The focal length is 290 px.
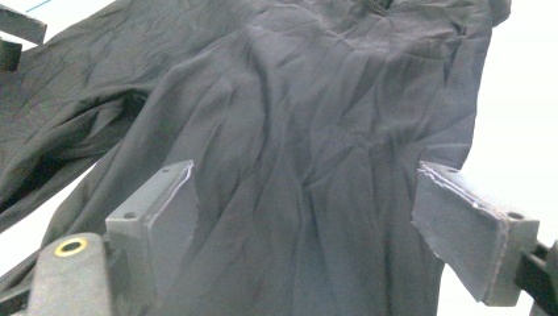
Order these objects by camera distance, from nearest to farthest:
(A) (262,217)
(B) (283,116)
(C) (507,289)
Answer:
(C) (507,289)
(A) (262,217)
(B) (283,116)

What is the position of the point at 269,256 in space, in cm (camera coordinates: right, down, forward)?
(-0.4, 4.6, 13.4)

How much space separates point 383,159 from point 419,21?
0.145 m

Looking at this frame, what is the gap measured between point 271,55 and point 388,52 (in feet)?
0.290

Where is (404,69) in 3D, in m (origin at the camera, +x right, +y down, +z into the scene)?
(0.088, -0.062, 0.199)

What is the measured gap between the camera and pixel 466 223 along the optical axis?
0.237ft

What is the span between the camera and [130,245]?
65 mm

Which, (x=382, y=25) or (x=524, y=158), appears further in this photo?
(x=382, y=25)

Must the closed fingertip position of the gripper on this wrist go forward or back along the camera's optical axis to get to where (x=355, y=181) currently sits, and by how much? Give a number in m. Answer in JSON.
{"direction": "forward", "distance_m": 0.040}

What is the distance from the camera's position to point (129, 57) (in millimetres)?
247

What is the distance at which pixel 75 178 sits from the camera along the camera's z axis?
179 mm

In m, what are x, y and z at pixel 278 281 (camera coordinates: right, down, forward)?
(0.000, 0.055, 0.127)

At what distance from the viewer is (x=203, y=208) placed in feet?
0.501

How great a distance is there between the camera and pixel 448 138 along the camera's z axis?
161 mm

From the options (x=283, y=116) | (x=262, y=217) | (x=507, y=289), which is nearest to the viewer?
(x=507, y=289)

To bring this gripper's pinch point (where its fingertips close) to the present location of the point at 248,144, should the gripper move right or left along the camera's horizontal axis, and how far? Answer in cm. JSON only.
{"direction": "left", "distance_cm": 2.7}

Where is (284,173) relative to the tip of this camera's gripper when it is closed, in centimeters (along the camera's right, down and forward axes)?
(-0.5, 0.2, 4.8)

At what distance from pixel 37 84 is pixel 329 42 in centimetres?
24.5

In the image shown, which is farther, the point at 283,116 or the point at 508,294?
the point at 283,116

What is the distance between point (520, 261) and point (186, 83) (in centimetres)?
21.3

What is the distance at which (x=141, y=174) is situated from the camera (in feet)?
0.565

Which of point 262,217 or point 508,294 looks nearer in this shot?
point 508,294

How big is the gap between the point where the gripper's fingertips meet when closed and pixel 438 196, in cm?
4.8

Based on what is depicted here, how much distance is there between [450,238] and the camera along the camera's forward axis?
79 mm

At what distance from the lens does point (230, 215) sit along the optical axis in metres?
0.149
